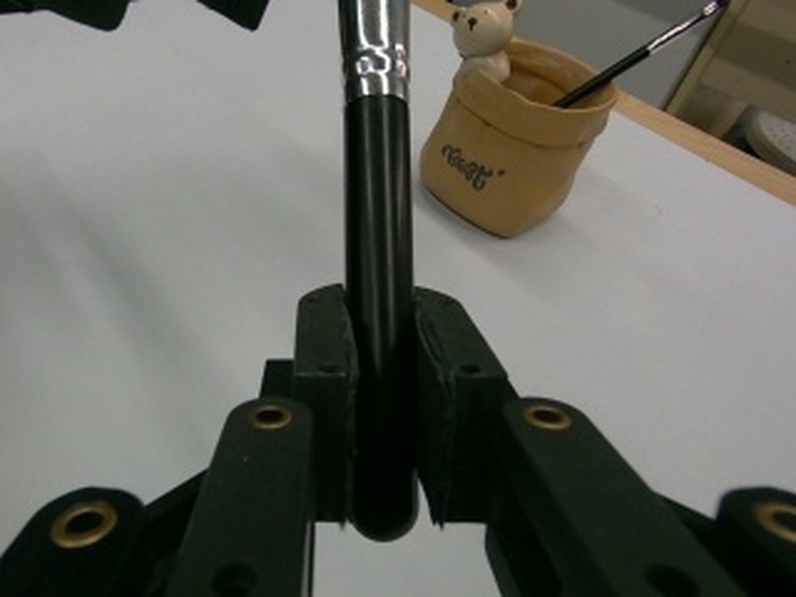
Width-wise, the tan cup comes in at 7.3 cm.
